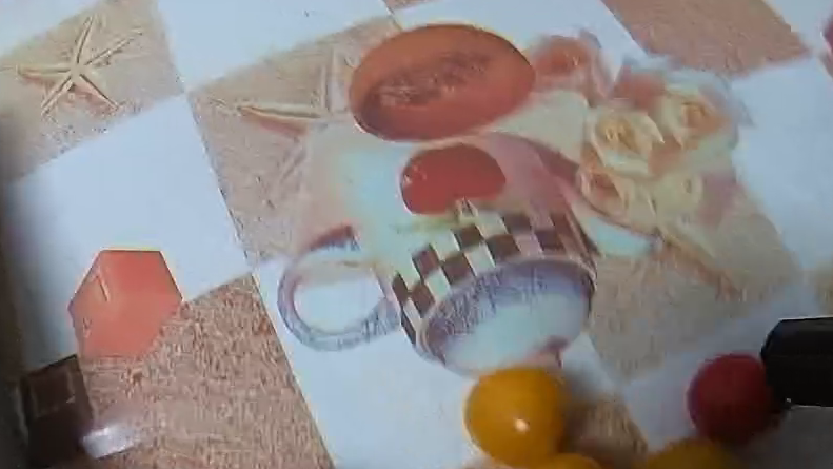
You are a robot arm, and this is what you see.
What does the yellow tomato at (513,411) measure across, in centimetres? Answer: Approximately 2.0 centimetres
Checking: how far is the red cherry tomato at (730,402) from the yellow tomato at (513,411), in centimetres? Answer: Approximately 5.1 centimetres
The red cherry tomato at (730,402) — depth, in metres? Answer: Approximately 0.134 metres
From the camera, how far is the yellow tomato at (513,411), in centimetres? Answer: Approximately 12.8 centimetres
